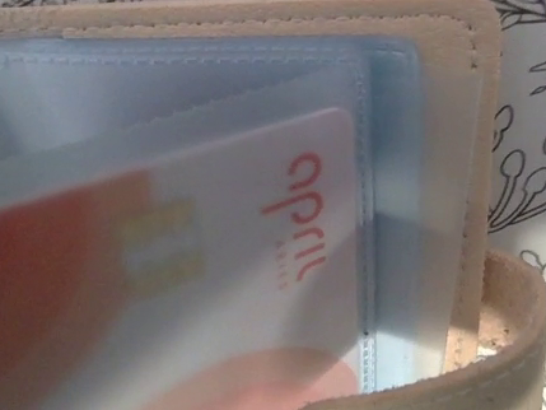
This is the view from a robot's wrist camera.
Operator: Horizontal and vertical move so the jaws point at the card holder at (26,83)?
(A) 4.7 cm right; 4.5 cm up
(B) 4.7 cm left; 4.5 cm up
(C) 4.7 cm right; 4.5 cm down
(D) 4.7 cm left; 4.5 cm down
Robot: (B) 4.7 cm left; 4.5 cm up
Operator: Left of the end effector or right of it, where's the strap at (483,400)?
(A) right
(B) left
Robot: (A) right
